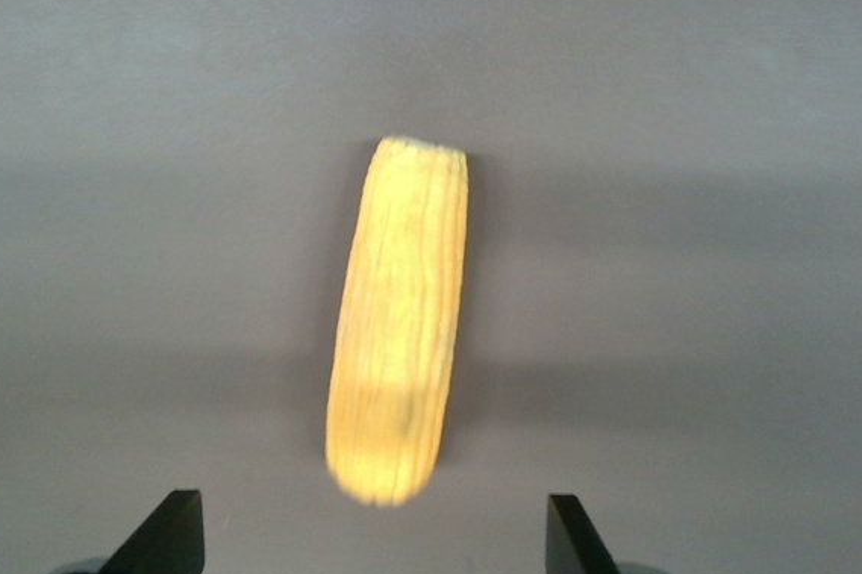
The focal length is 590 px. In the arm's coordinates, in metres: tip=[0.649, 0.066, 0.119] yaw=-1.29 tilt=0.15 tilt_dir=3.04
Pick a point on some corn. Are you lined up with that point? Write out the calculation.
Corn: pixel (400, 338)
Spot straight below the gripper: (400, 398)
Error right in the picture ≈ 0.000 m
Error up in the picture ≈ 0.026 m
Picture right, in the arm's axes = (cos(yaw), sin(yaw)) = (cos(-1.29), sin(-1.29)) = (0.277, -0.961)
Picture up, in the arm's axes = (-sin(yaw), cos(yaw)) = (0.961, 0.277)
Move = error right * picture right + error up * picture up = 0.000 * (0.277, -0.961) + 0.026 * (0.961, 0.277) = (0.025, 0.007) m
Target = tip + move = (0.649, 0.066) + (0.025, 0.007) = (0.674, 0.073) m
Length of the move = sqrt(0.025^2 + 0.007^2) = 0.026 m
Lined up (within 0.02 m)? 0.026 >= 0.02, so no
